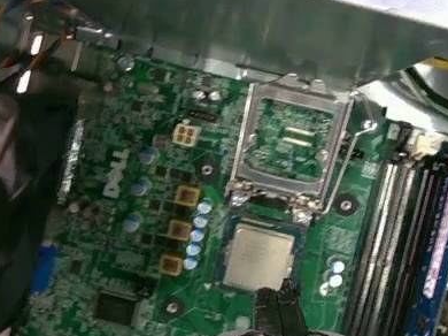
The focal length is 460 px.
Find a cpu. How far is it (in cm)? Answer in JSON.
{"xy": [261, 257], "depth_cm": 23.5}
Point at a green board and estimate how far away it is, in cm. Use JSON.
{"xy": [148, 308], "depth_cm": 24.0}
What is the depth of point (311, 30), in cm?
13.1
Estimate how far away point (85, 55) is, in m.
0.22
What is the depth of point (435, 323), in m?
0.21
